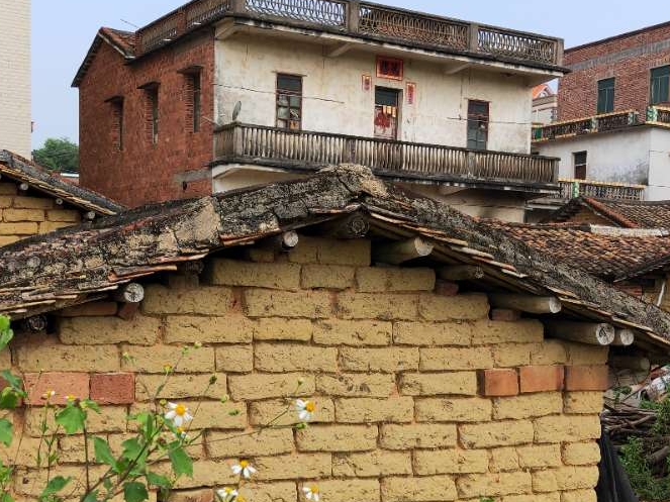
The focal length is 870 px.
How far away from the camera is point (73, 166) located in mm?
47662

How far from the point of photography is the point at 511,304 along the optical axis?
5.34 meters

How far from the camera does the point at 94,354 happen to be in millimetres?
4406

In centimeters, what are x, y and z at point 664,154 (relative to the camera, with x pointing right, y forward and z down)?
(1038, 2808, -301)

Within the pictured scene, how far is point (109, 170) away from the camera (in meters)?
26.2

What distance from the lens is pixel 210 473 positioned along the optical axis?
457 centimetres

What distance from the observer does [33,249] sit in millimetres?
4409

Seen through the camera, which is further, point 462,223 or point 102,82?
point 102,82

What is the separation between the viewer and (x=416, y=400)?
5125mm

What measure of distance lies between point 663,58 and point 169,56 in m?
17.8

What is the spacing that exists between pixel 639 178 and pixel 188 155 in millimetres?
14797

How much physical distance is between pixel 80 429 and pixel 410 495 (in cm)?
199

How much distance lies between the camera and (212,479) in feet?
15.0

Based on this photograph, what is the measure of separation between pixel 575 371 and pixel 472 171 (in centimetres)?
1818

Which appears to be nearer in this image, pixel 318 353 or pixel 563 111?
pixel 318 353

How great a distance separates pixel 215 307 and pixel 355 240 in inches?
36.3

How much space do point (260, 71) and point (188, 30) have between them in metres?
1.99

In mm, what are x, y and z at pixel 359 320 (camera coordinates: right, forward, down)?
(138, 5018, 405)

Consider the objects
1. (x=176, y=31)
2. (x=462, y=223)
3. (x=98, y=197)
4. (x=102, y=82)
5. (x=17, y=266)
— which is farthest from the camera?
(x=102, y=82)

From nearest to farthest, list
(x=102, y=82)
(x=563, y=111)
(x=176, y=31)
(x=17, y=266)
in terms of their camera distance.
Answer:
(x=17, y=266), (x=176, y=31), (x=102, y=82), (x=563, y=111)

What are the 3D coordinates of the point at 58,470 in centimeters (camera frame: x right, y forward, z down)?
(-138, 426, 109)

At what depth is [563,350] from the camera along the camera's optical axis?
18.2ft

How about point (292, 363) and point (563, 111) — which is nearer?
point (292, 363)
